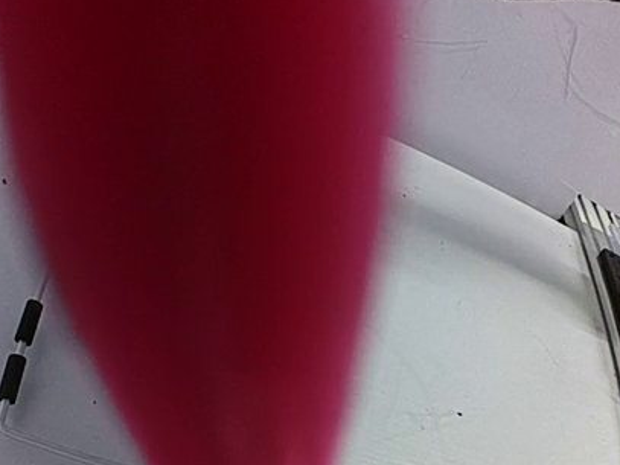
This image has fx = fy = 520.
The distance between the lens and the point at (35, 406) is 23.1 cm.
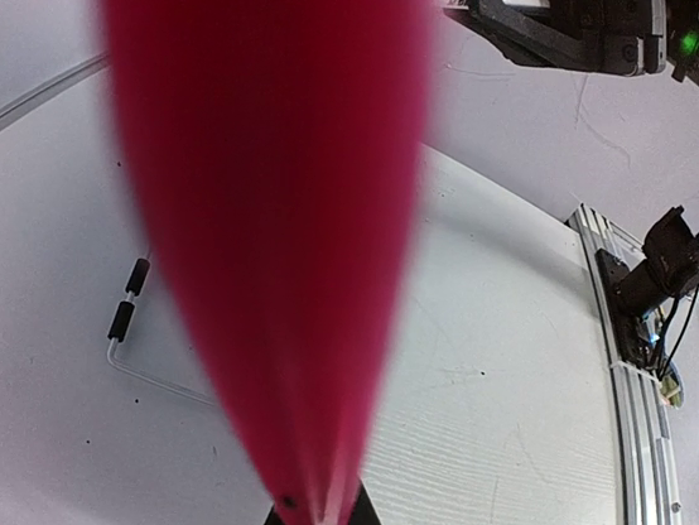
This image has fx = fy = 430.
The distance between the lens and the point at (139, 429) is 21.5 cm.
